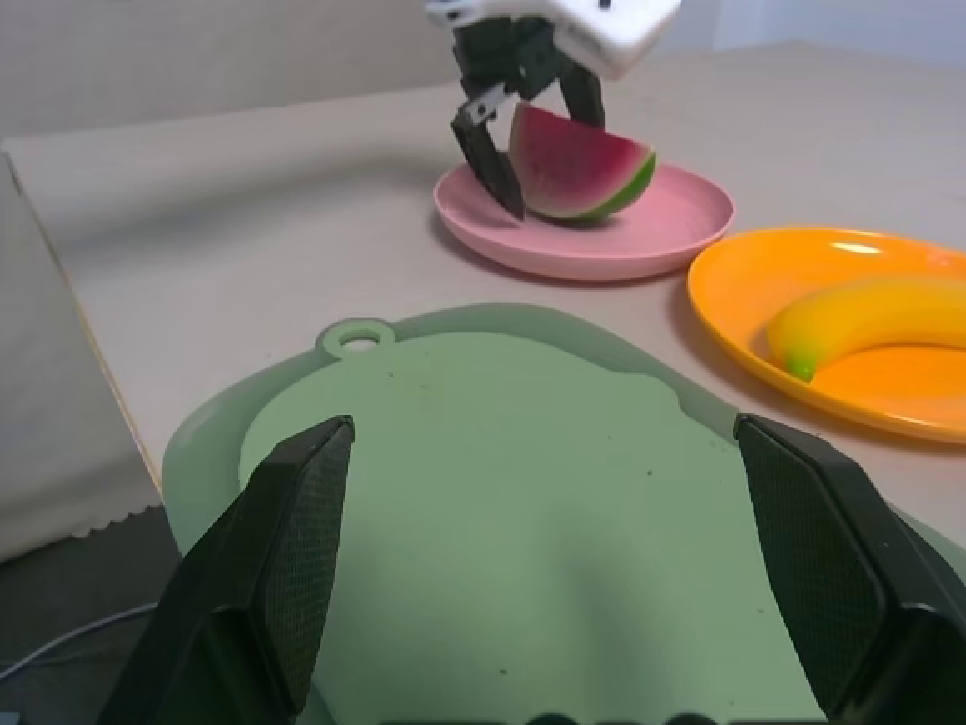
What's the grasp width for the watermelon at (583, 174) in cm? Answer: roughly 5.7 cm
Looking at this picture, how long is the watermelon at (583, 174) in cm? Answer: roughly 9.0 cm
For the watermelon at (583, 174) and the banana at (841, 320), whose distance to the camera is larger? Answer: the watermelon
